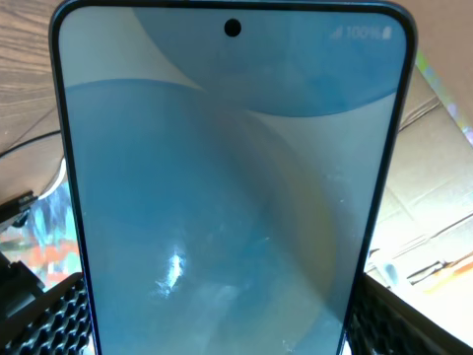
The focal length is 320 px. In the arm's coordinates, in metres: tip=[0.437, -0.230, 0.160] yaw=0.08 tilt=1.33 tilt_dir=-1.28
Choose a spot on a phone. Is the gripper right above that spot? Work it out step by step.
Phone: pixel (231, 99)
Where the gripper would land: (207, 291)
Gap right in the image ≈ 0.039 m
Gap up in the image ≈ 0.016 m
Image right, in the arm's axes = (cos(yaw), sin(yaw)) = (cos(0.08), sin(0.08)) = (0.997, 0.080)
Image up, in the arm's axes = (-sin(yaw), cos(yaw)) = (-0.080, 0.997)
Move = gap right · image right + gap up · image up = 0.039 · (0.997, 0.080) + 0.016 · (-0.080, 0.997) = (0.038, 0.019) m
Goal = tip + move = (0.437, -0.230) + (0.038, 0.019) = (0.475, -0.211) m
Length of the move = √(0.038² + 0.019²) = 0.042 m
Lined up (within 0.02 m)? 0.042 ≥ 0.02, so no
